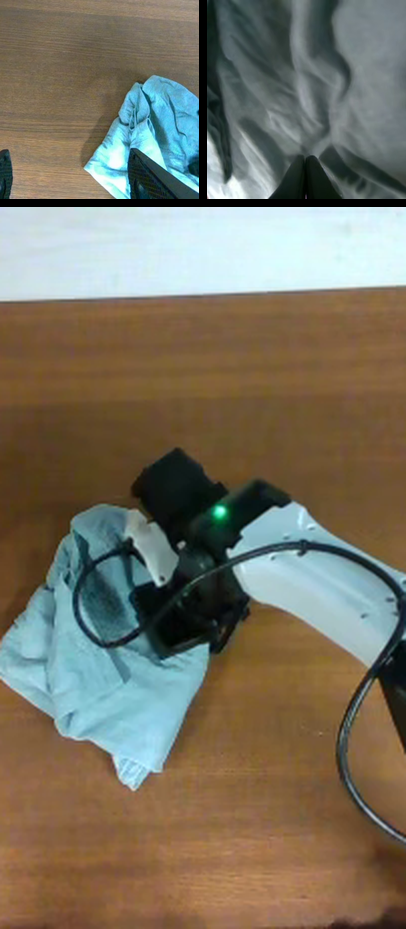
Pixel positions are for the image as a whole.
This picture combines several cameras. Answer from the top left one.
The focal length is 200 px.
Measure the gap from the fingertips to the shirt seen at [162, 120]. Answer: ~322 millimeters.
